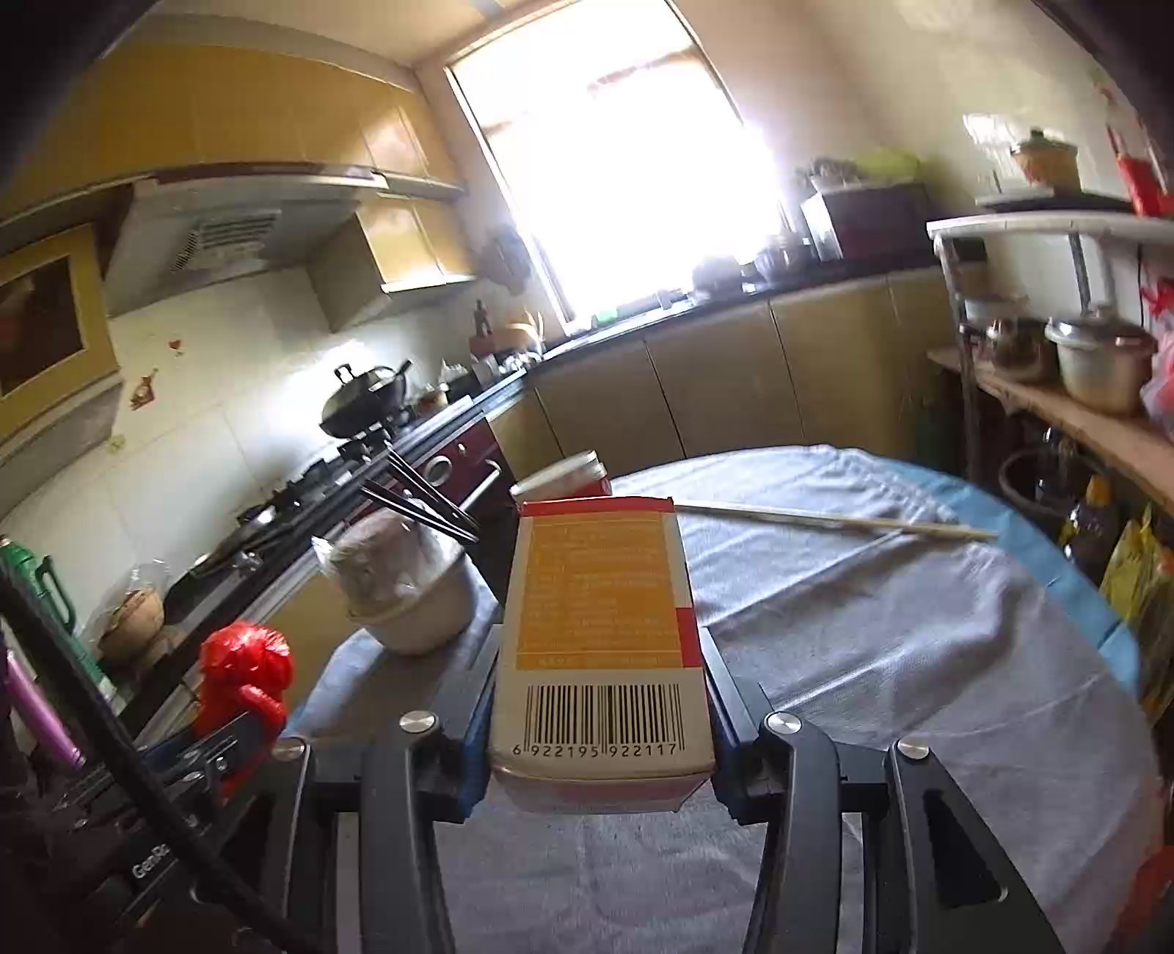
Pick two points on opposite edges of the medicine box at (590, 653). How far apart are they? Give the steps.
Actual size ~ 4.3 cm
Edge pixels: (499, 654), (701, 652)
Size in the image = sqrt((701 - 499)**2 + (654 - 652)**2) = 202 px
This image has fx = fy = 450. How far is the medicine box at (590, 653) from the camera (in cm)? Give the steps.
Depth = focal length * actual size / size in the image = 450 * 4.3 / 202 = 9.6 cm
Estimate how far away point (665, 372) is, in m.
1.410
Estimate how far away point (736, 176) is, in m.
1.468
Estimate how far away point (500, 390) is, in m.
1.333
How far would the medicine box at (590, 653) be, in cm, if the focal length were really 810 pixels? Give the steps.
Depth = focal length * actual size / size in the image = 810 * 4.3 / 202 = 17.2 cm
